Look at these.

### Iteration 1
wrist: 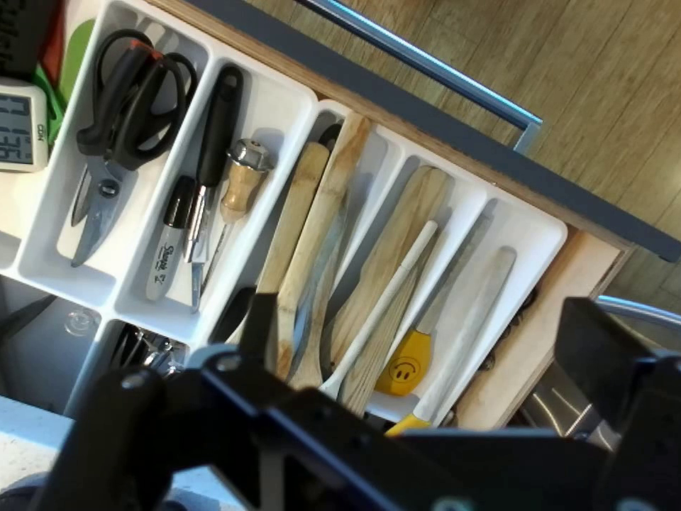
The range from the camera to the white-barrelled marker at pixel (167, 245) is 51.6 centimetres.
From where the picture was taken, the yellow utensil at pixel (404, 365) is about 60.6 centimetres away.

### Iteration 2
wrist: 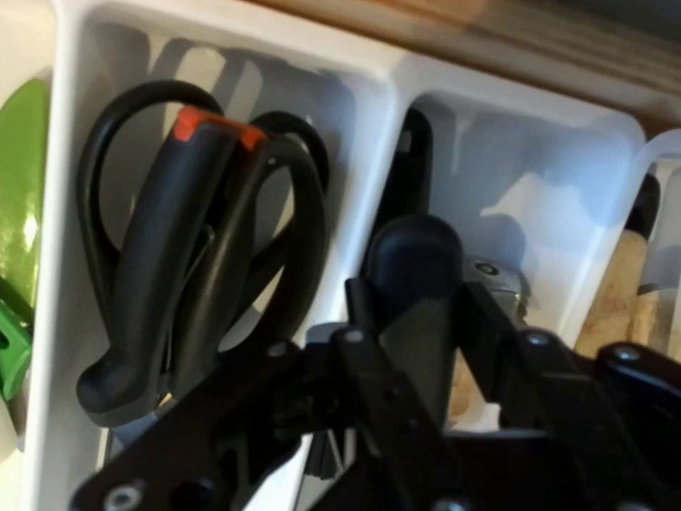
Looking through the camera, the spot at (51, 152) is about 14.0 centimetres away.
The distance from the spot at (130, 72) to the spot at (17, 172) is 5.2 centimetres.
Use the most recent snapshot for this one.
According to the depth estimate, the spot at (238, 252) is 15.9 centimetres from the camera.
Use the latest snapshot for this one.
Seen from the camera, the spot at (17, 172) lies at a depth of 16.8 centimetres.
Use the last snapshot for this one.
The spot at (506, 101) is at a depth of 16.8 centimetres.
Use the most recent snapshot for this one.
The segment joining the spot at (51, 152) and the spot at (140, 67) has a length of 4.4 centimetres.
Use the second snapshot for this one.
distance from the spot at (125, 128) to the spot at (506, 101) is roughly 11.7 centimetres
